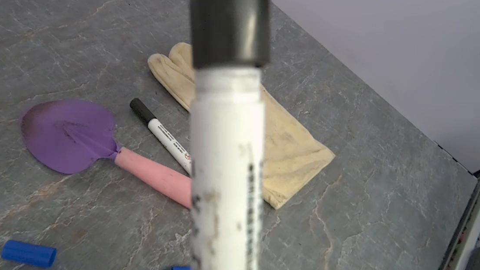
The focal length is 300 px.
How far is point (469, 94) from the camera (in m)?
0.490
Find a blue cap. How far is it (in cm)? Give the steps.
Position in the image: (38, 255)
Edge pixels: (3, 248), (54, 259)
Size in the image = √((54 - 3)² + (259 - 248)²) = 52 px
Physical size ≈ 3.7 cm
Distance = focal length × physical size / size in the image = 300 × 3.7 / 52 = 21.3 cm
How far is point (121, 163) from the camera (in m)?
0.269
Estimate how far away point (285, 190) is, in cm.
32.2
